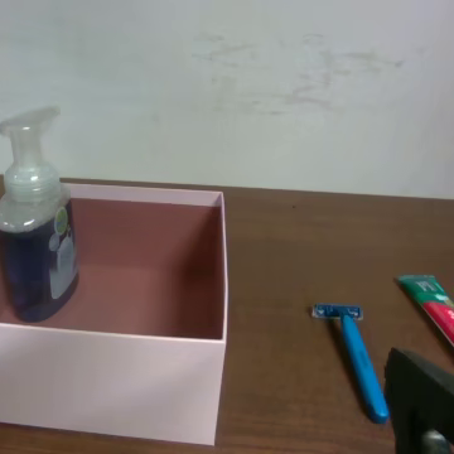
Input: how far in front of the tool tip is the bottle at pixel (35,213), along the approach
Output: 21.6 cm forward.
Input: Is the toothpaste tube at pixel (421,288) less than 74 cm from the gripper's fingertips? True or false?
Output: true
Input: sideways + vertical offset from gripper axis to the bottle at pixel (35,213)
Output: Go 10.3 cm left and 5.1 cm down.
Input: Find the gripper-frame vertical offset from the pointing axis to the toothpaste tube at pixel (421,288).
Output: It's 14.5 cm down in the gripper's frame.
